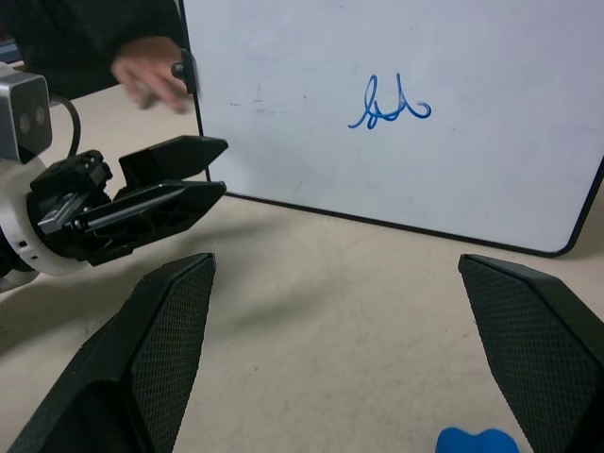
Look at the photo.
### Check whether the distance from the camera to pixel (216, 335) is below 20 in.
Yep.

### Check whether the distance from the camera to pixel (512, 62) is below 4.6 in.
Nope.

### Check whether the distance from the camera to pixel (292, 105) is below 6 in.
Nope.

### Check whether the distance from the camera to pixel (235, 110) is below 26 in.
Yep.

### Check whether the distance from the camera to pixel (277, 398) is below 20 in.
Yep.

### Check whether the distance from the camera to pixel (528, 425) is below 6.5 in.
Yep.

